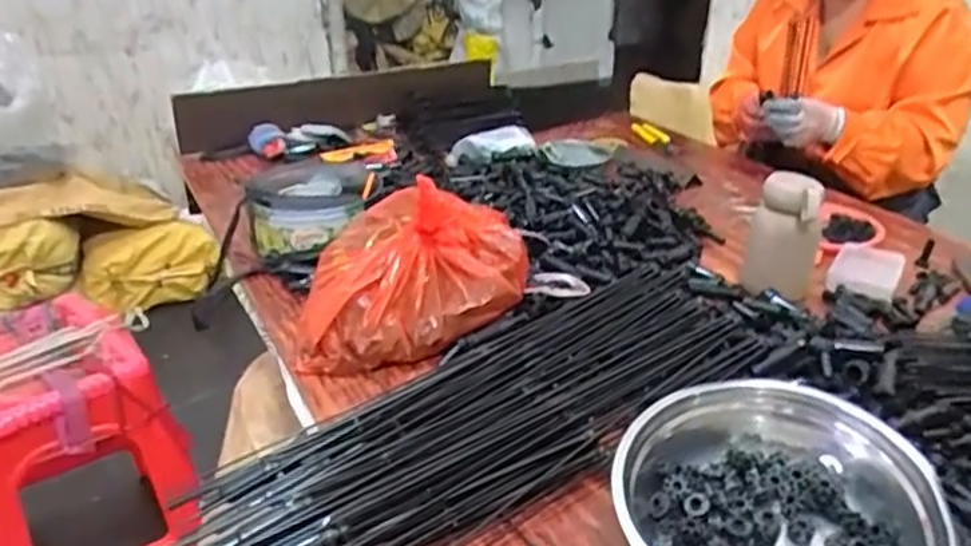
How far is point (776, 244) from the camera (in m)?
0.853
